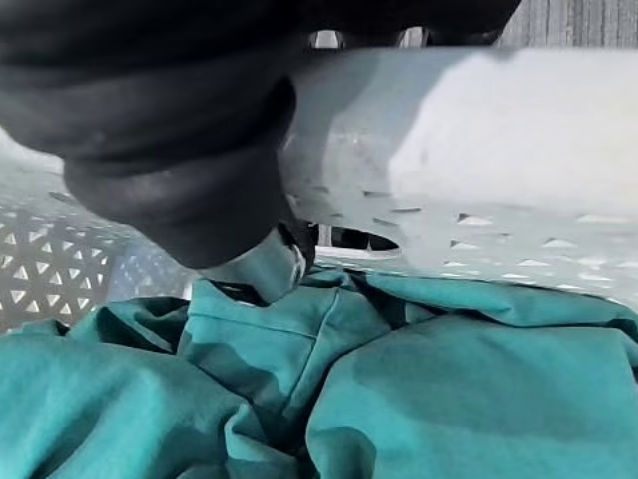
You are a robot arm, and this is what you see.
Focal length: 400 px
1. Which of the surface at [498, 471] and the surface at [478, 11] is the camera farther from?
The surface at [498, 471] is the more distant one.
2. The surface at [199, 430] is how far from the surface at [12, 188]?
Roughly 3.8 inches in a straight line.
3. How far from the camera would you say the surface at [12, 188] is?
About 4.8 inches.
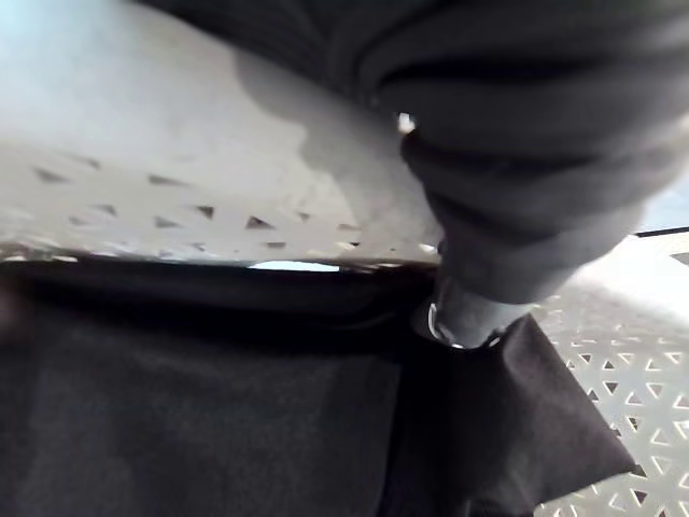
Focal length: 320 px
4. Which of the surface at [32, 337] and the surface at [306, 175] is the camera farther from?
The surface at [32, 337] is the more distant one.
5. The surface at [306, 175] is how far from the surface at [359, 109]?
Roughly 0.7 inches in a straight line.
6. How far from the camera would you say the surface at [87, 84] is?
About 2.1 inches.
